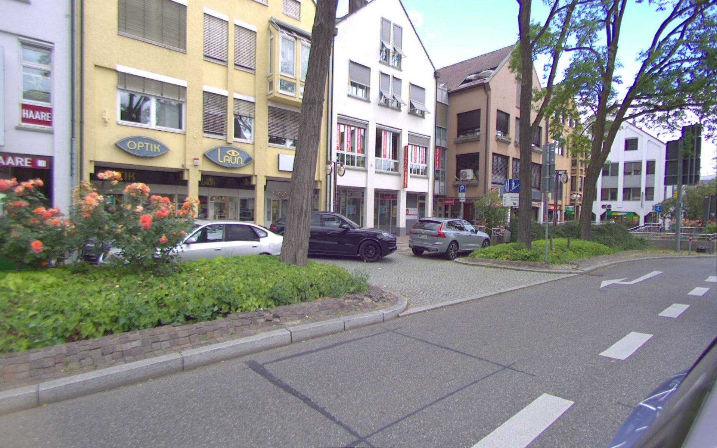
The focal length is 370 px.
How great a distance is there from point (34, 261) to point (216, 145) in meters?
12.2

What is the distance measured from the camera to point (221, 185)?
19671mm

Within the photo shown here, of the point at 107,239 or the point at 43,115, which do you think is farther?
the point at 43,115

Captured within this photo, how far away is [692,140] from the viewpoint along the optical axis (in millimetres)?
17386

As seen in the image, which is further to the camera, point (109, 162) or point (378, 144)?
point (378, 144)

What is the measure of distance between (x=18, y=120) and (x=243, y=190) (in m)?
9.69

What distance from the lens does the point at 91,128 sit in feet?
45.8

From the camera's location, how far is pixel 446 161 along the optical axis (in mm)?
30734

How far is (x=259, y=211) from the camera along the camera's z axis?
60.7 ft

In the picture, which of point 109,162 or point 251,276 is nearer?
point 251,276

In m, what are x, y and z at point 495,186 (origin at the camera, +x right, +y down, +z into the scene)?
(10.72, -2.39, 27.98)

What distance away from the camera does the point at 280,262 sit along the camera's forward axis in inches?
265

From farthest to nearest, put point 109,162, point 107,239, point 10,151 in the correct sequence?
point 109,162 > point 10,151 > point 107,239

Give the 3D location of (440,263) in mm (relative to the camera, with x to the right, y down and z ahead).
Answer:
(3043, 1482, 13038)

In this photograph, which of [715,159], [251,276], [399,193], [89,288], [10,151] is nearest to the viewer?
[89,288]

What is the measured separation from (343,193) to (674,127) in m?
19.1

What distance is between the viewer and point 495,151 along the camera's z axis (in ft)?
95.1

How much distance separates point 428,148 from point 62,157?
2152 centimetres

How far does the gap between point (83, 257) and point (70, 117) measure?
11057mm

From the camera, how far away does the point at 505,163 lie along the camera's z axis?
30443 mm

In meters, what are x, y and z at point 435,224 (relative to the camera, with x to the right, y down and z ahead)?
(3.77, 0.23, 16.96)

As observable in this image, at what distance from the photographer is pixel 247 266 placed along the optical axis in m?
6.03

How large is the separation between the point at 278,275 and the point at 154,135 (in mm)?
12671
